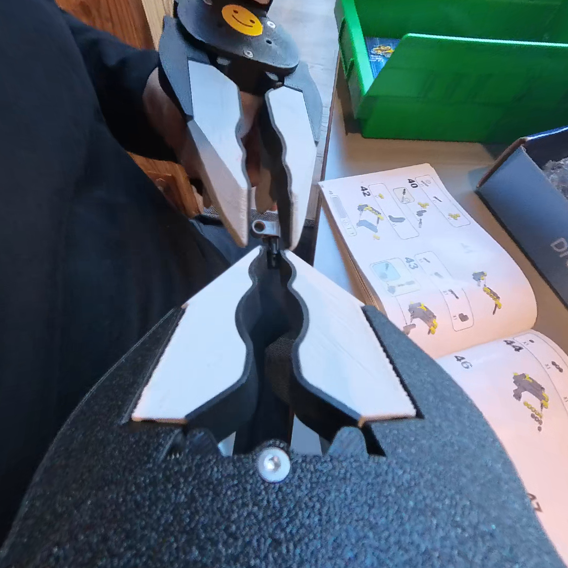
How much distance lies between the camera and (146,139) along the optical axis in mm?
248

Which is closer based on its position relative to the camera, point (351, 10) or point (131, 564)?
point (131, 564)

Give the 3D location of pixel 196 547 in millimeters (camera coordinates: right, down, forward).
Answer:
(-13, 39, 42)

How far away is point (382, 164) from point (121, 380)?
314 millimetres

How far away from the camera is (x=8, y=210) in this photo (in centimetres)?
10.2

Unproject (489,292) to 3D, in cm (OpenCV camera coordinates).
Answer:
(16.0, 0.6, 23.1)

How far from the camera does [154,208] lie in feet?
0.633

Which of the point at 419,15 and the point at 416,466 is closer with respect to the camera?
the point at 416,466

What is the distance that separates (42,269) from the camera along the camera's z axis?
0.111 metres

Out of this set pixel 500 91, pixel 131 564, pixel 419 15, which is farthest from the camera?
pixel 419 15

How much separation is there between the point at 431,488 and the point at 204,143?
14.5 cm

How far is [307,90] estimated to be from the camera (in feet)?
0.583

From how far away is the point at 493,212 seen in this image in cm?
29.3

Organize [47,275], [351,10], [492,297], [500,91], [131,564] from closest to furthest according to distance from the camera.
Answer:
[131,564]
[47,275]
[492,297]
[500,91]
[351,10]

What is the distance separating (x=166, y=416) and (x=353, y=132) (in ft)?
1.121

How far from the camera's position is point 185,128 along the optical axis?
0.136 meters

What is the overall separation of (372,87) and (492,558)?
1.019 ft

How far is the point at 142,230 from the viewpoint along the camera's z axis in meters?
0.172

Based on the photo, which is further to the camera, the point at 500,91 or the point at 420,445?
the point at 500,91

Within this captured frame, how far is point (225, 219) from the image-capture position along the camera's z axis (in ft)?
0.434

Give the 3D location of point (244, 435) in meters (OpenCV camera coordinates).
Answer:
(-0.030, 0.110, 0.211)

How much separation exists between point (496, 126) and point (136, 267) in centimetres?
37.8

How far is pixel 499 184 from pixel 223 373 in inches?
12.48
